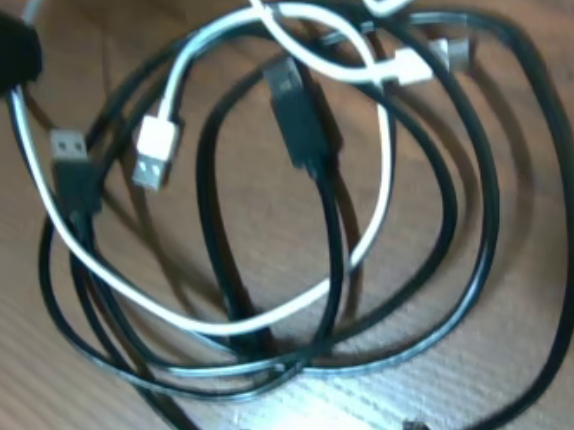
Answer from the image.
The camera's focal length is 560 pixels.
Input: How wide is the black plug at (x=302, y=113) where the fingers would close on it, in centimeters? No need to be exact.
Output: 2 cm
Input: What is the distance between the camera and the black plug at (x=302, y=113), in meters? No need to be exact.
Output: 0.19 m
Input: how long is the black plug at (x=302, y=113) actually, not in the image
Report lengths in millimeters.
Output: 43 mm
